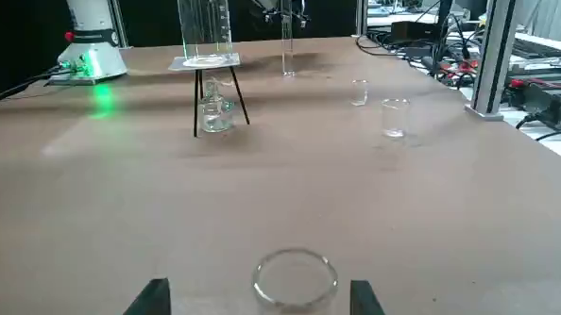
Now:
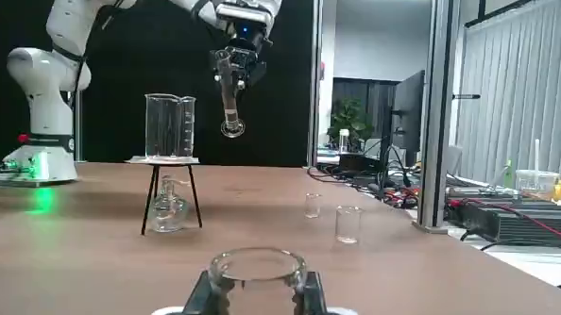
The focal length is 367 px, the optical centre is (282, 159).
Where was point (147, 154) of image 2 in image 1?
[187, 55]
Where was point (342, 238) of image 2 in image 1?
[388, 131]
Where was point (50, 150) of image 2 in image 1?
[96, 47]
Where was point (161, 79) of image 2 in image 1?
out of view
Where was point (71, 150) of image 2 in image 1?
[115, 43]
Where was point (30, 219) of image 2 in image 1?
[94, 123]
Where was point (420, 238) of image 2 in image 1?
[473, 126]
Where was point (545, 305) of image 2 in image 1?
out of view
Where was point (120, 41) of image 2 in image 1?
out of view
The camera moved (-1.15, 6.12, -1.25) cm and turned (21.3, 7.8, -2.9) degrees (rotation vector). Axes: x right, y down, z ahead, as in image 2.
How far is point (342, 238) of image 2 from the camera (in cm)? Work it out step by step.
In image 1: (388, 131)
Lens distortion: small
With the camera's turn undone = (388, 131) rotated by (-21.3, -7.8, 2.9) degrees = (336, 274)
Shift in y = 274 − 238 = 36 px
Pixels from centre = 274 − 159 = 115 px
Depth = (focal length × move down − pixels from centre × move ahead) ÷ shift = (367 × 6.12 − 115 × (-1.25)) ÷ 36 = (2246.04 − (-143.75)) ÷ 36 = 2389.79 ÷ 36 = 66.4 cm
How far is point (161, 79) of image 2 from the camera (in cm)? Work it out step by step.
In image 1: out of view, so can't triangulate
Depth ≈ 179.3 cm
